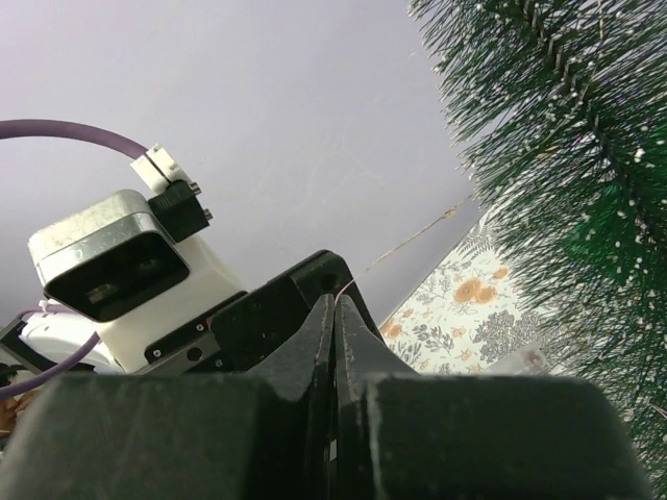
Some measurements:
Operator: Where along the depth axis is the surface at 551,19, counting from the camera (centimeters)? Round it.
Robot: 14cm
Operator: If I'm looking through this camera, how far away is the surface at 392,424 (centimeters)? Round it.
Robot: 3cm
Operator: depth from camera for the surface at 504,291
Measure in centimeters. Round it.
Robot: 54cm
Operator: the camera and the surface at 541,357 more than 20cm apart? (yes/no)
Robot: Yes
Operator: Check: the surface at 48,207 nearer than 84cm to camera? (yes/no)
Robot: Yes
